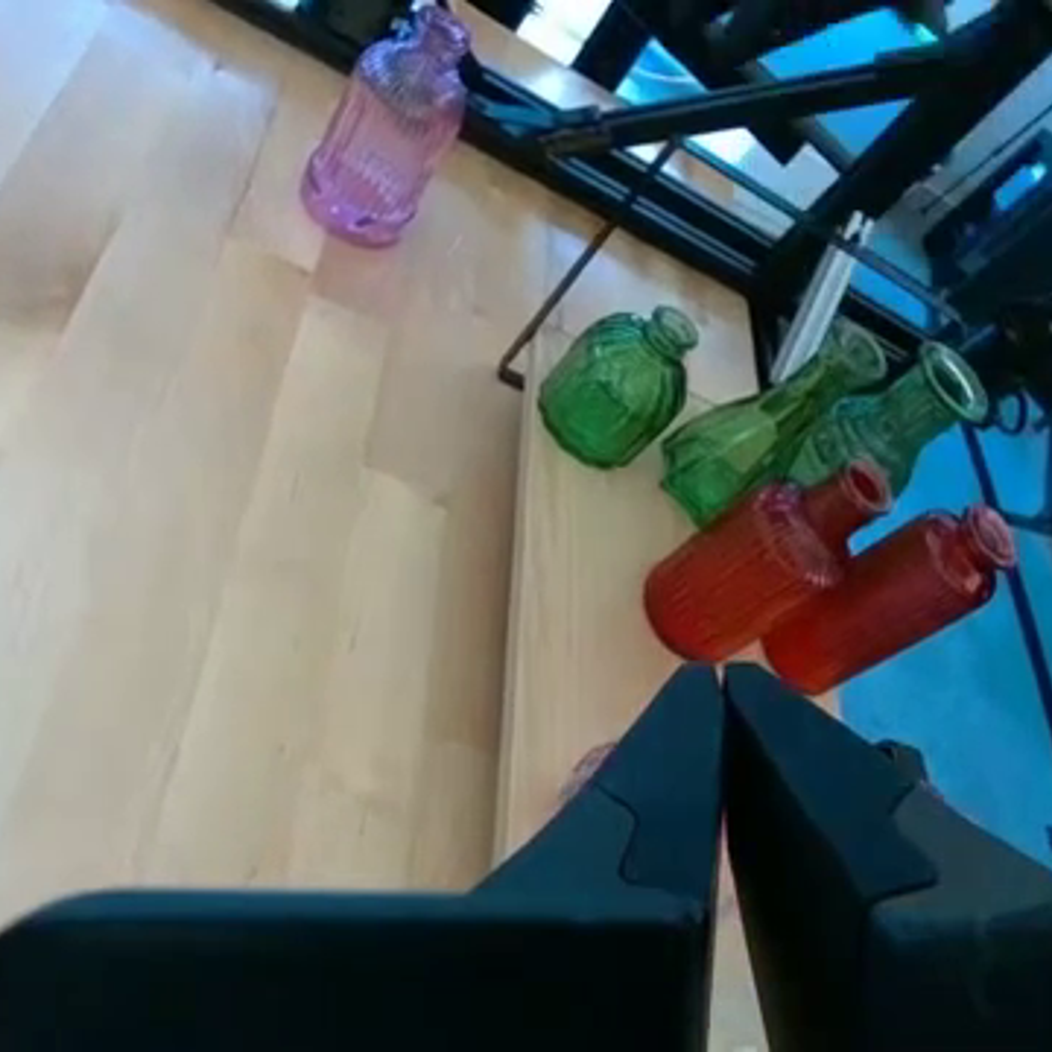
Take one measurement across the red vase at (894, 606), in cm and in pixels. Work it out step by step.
True size ≈ 4.7 cm
Opposite edges: (865, 554), (914, 640)
Size in the image = √((914 − 865)² + (640 − 554)²) = 99 px
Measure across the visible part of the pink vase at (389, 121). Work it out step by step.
True size ≈ 5.8 cm
Opposite edges: (342, 98), (444, 148)
Size in the image = √((444 − 342)² + (148 − 98)²) = 114 px
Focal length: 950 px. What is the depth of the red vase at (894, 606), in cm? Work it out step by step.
Depth = focal length × true size / size in the image = 950 × 4.7 / 99 = 45.1 cm
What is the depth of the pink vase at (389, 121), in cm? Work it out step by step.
Depth = focal length × true size / size in the image = 950 × 5.8 / 114 = 48.3 cm
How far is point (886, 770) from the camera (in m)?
0.08
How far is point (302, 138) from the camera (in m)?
0.56
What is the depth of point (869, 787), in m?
0.07
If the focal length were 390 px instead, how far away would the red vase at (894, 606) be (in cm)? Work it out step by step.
Depth = focal length × true size / size in the image = 390 × 4.7 / 99 = 18.5 cm
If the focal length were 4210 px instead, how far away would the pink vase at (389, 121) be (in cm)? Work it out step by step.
Depth = focal length × true size / size in the image = 4210 × 5.8 / 114 = 214.2 cm
